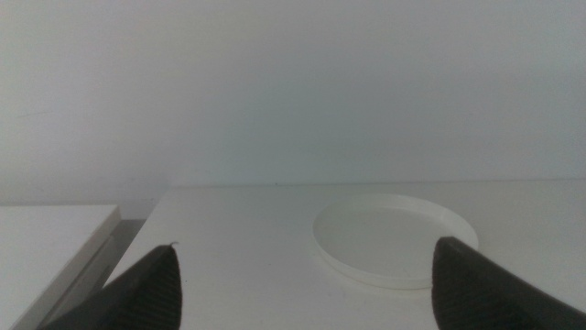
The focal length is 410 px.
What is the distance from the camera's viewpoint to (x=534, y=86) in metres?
0.60

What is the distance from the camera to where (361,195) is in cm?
56.4

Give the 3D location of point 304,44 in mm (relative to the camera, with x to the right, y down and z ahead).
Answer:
(10, -171, 577)

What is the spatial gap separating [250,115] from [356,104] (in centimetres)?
15.8

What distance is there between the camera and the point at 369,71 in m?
0.59

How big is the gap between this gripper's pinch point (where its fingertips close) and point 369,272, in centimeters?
29.6

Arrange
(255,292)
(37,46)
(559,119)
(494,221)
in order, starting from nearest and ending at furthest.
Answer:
1. (255,292)
2. (494,221)
3. (37,46)
4. (559,119)

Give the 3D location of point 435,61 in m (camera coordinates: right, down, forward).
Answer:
(0.195, -0.149, 0.588)

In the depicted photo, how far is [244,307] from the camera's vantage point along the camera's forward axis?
0.39 metres

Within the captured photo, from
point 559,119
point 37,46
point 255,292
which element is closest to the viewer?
point 255,292

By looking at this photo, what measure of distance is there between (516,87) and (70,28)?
0.63 m

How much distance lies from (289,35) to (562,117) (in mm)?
421

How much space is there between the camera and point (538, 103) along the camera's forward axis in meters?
0.61

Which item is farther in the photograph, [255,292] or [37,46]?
[37,46]

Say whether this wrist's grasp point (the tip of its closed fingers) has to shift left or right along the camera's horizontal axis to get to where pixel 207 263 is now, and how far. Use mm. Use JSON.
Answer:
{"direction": "left", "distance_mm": 103}

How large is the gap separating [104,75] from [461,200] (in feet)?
1.75

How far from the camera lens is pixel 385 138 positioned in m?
0.63

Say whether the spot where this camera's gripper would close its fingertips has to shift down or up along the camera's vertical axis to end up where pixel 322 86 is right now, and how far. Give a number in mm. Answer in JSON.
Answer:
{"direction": "up", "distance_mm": 145}

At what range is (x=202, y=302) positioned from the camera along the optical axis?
1.305 feet

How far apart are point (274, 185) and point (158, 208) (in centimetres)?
17.5

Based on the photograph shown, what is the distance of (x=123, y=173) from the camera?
25.55 inches

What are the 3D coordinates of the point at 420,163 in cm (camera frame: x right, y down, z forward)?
(19.1, -0.5, 64.4)

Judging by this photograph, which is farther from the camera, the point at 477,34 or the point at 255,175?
the point at 255,175

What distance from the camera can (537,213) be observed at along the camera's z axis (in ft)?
1.78

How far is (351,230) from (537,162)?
34.4 centimetres

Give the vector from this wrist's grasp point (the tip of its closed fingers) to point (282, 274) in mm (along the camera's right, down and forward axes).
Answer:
(-20, 84, 316)

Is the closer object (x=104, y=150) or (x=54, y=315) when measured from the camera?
(x=54, y=315)
